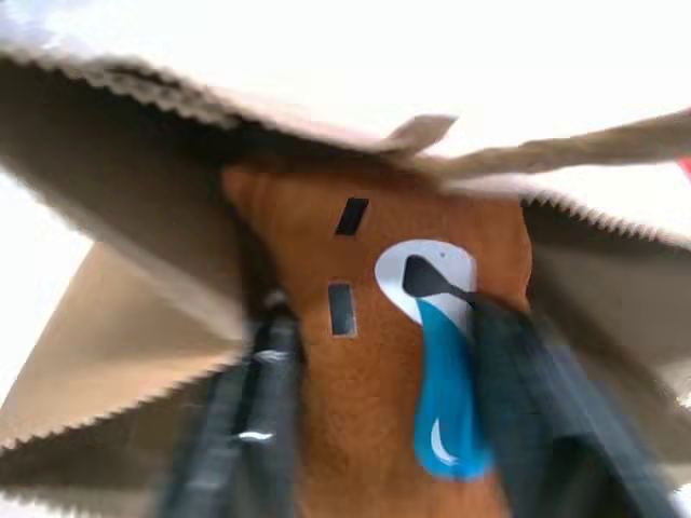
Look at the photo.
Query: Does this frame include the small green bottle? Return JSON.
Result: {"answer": false}
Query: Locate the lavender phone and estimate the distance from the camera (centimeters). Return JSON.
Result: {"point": null, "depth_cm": null}
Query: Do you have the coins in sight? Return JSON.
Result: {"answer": false}
